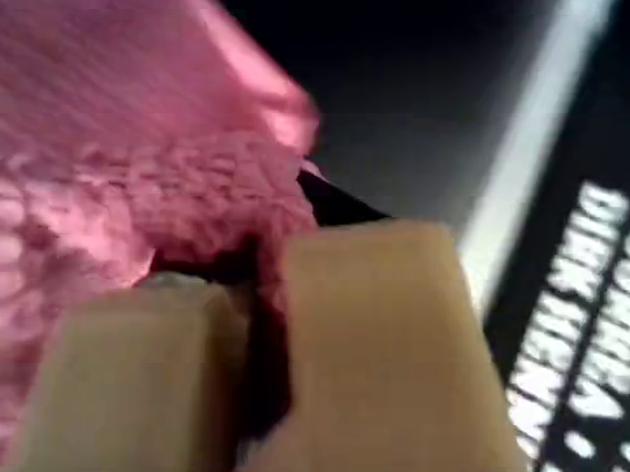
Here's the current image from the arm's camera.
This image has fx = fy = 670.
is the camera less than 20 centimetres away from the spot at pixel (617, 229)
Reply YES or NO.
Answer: NO.
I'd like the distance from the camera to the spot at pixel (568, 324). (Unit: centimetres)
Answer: 46.2
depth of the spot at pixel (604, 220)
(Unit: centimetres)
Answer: 46.5
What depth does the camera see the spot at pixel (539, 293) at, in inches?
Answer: 18.5
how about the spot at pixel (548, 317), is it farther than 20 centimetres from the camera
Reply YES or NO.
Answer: YES.
